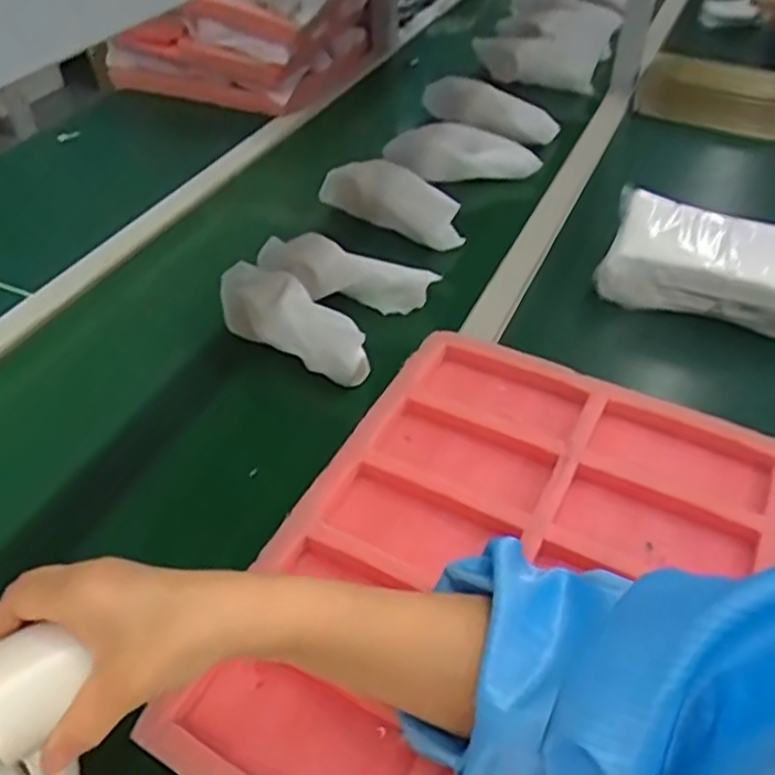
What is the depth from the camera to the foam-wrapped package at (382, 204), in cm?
88.1
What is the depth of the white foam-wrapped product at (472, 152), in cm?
100.0
